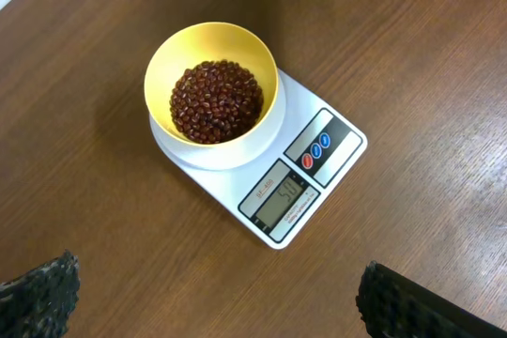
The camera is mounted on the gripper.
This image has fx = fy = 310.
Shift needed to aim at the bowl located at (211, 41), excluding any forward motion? left: 12 millimeters, then up: 54 millimeters
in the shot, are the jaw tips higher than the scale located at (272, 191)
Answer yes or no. no
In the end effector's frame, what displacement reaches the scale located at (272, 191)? right: 49 millimeters, then down: 83 millimeters, then forward: 197 millimeters
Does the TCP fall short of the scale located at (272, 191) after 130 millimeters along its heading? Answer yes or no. yes
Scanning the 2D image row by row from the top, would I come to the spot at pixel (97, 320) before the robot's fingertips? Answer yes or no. no
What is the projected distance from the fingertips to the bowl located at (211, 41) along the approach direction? 252 millimeters
